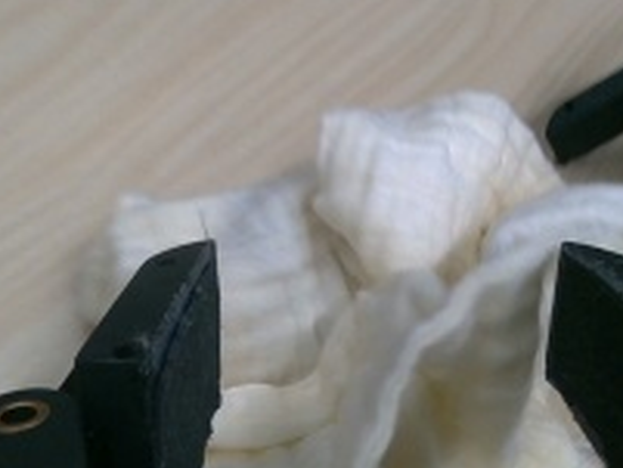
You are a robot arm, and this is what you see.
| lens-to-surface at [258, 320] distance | 6in |
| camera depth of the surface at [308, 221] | 7in |
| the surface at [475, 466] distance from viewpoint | 4in |
